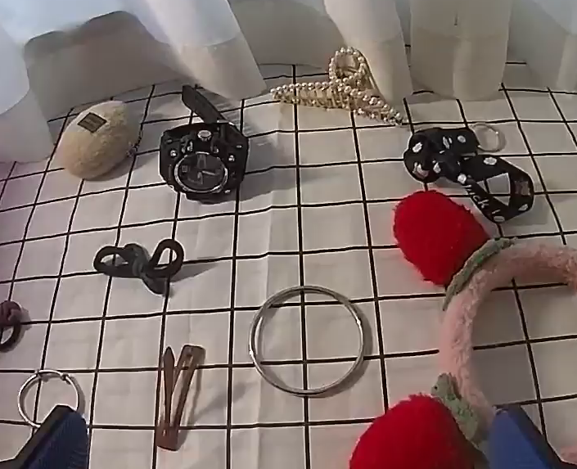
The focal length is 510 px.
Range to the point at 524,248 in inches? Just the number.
11.5
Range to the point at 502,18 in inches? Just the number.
13.7
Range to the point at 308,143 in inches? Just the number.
15.9
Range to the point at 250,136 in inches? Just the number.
16.5
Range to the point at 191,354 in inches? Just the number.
12.3
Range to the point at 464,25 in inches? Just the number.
13.7
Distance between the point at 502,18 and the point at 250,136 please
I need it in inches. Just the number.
9.1
